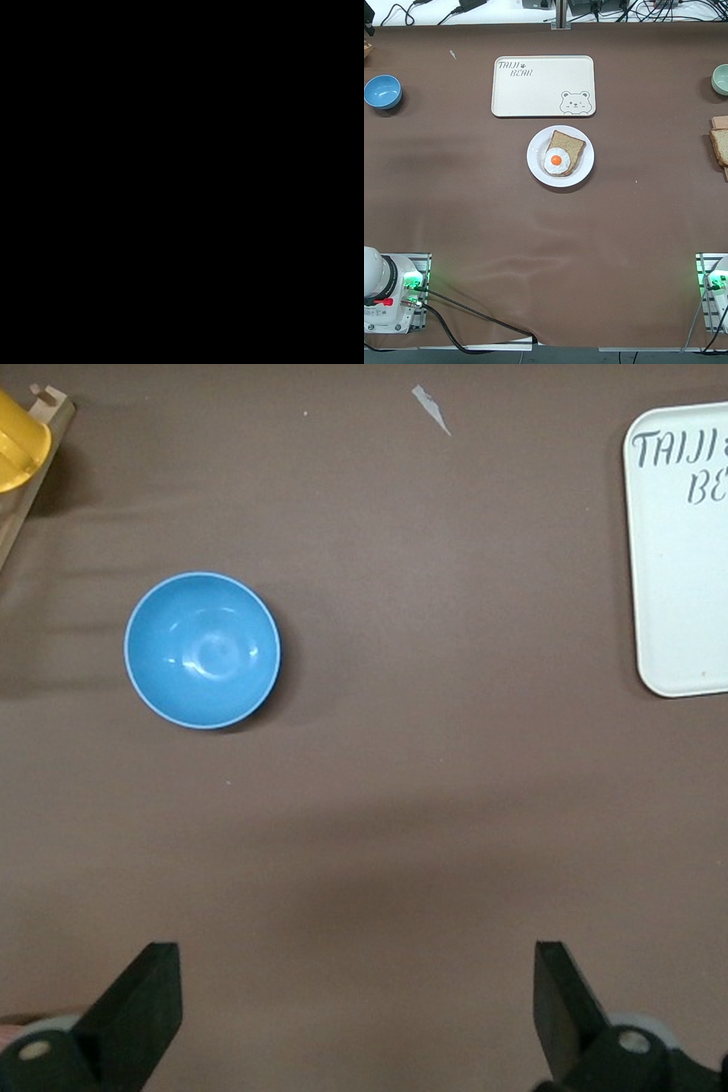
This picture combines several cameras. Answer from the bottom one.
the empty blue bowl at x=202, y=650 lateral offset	Left by 6.7 inches.
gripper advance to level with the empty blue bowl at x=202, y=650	15.8 inches.
